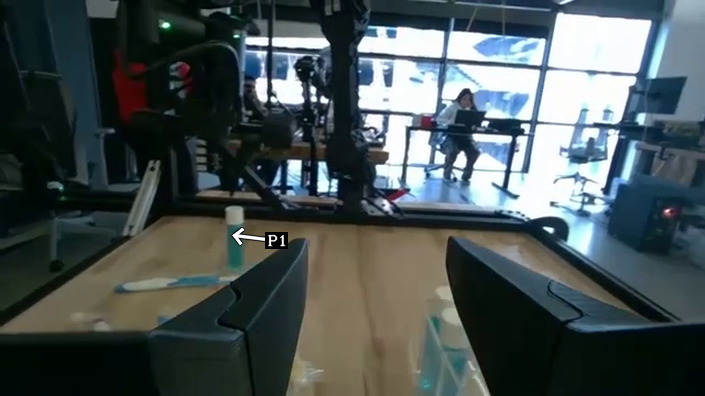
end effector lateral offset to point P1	left 17 cm
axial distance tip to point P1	33 cm
